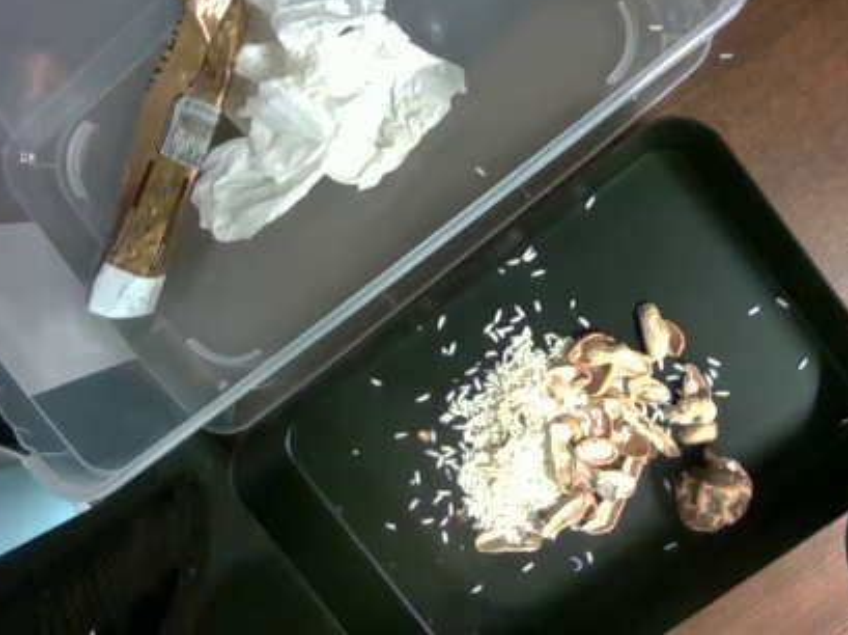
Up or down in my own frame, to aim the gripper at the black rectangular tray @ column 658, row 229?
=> down
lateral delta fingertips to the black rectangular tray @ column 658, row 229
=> 6.2cm to the right
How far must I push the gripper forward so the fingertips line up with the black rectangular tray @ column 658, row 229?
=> 22.7cm
